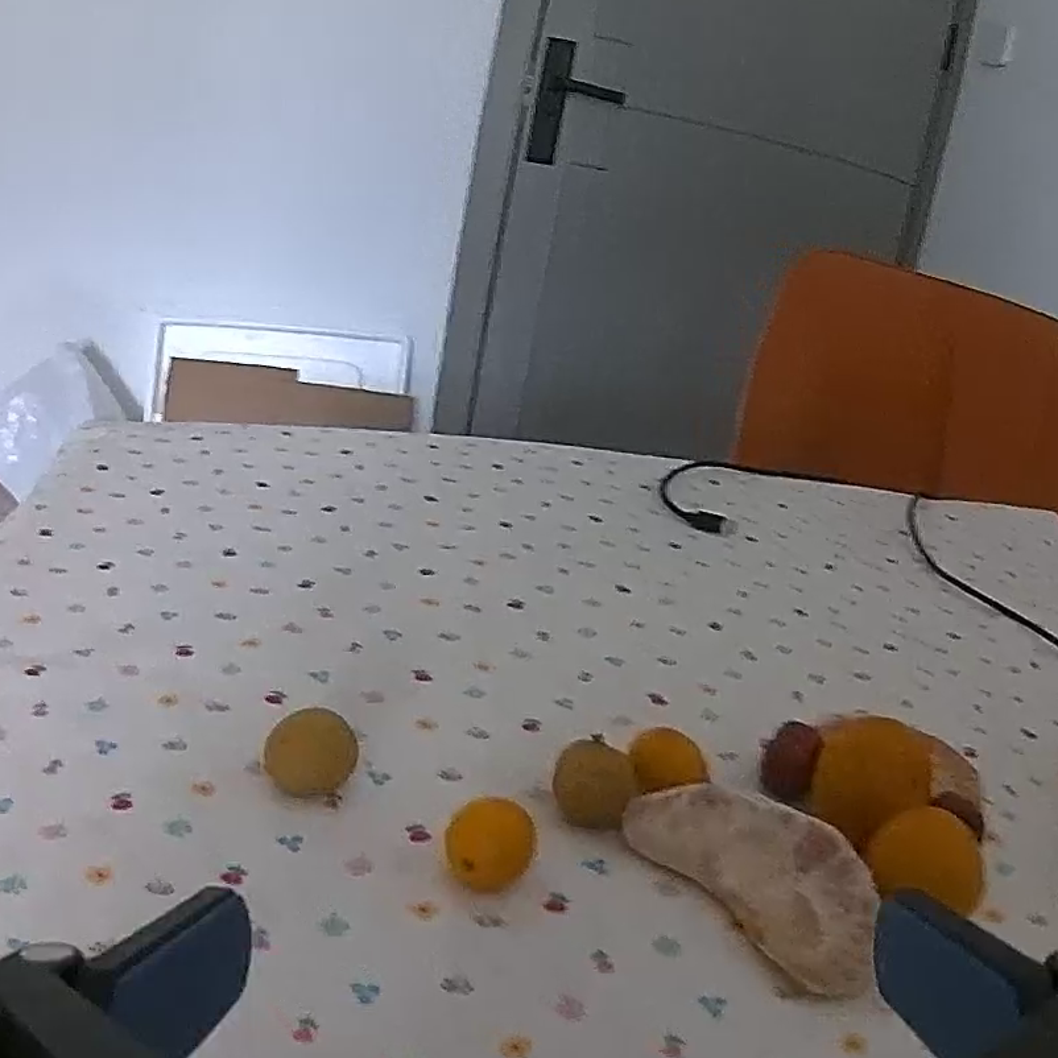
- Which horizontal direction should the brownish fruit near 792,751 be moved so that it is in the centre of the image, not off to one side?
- Left.
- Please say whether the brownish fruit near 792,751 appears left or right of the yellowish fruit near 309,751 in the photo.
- Right.
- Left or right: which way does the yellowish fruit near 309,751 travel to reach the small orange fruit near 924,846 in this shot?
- Right.
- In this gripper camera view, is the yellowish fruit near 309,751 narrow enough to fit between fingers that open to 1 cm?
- No.
